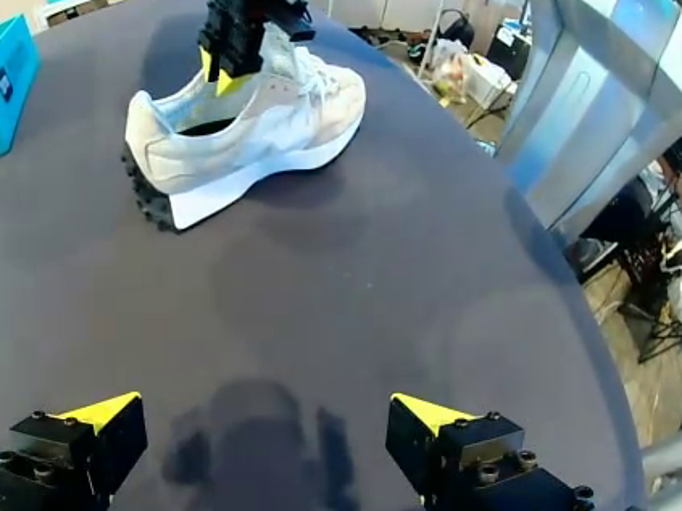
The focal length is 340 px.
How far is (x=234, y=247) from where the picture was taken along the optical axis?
289 mm

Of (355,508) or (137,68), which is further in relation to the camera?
(137,68)

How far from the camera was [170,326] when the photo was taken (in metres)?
0.239

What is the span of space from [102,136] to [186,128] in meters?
0.162

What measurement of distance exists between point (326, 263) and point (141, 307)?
16.3 centimetres

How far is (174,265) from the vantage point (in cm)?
26.8

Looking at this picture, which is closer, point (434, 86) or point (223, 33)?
point (223, 33)

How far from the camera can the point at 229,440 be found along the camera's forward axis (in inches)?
8.14

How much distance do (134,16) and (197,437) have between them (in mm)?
888

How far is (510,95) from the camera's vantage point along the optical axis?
1949 mm

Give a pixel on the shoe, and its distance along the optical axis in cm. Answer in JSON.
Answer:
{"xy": [257, 136], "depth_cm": 27.2}

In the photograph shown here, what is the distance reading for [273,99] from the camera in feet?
0.863

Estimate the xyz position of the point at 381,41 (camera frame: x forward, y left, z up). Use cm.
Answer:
(233.4, -40.8, 169.5)

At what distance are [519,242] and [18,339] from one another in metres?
0.535

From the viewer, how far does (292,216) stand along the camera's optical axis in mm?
318

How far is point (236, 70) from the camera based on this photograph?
213mm

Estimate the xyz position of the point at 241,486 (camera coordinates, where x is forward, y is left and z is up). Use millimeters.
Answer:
(191, 62, -162)
